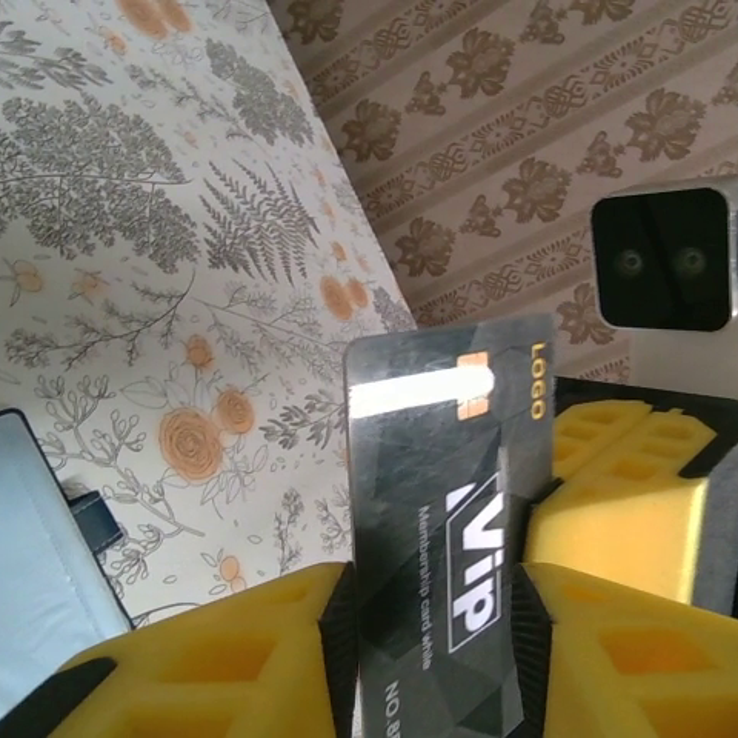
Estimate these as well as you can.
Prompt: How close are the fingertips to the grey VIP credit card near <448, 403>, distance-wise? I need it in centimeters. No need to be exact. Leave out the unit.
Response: 3

